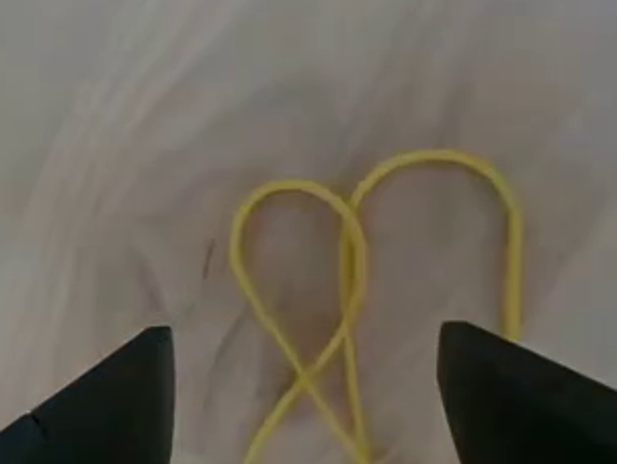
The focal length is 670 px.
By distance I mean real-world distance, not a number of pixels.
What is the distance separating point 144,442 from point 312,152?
0.062 metres

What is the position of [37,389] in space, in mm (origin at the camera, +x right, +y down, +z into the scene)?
(-55, 32, 131)

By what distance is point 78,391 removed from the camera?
3.06 inches

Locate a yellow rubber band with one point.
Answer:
(341, 329)

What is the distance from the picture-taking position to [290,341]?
0.131 metres

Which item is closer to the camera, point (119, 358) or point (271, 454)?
point (119, 358)

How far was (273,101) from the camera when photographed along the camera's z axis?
121 millimetres

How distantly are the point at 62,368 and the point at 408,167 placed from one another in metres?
0.079

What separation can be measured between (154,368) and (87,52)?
0.063 m

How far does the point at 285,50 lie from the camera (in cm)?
12.0

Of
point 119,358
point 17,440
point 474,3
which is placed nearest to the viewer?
point 17,440

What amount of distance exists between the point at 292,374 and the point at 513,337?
0.141 ft

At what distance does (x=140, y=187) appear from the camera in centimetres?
12.3

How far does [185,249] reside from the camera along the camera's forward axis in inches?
4.97

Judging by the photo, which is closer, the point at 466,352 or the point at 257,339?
the point at 466,352

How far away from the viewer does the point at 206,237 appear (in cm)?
12.6

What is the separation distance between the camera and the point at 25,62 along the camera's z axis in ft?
0.386

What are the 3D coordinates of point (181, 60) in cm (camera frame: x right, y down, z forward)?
(-2.3, -3.1, 11.9)
